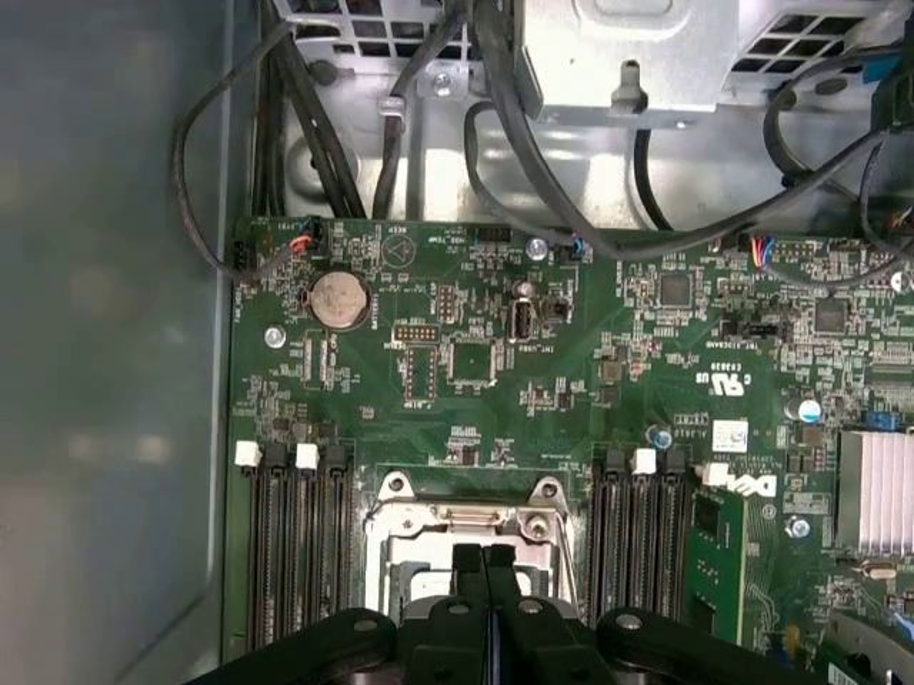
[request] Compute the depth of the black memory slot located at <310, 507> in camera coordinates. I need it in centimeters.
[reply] around 20.4 cm
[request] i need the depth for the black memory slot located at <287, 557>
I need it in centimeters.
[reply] around 20.5 cm
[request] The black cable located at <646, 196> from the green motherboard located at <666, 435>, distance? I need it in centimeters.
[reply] around 8.8 cm
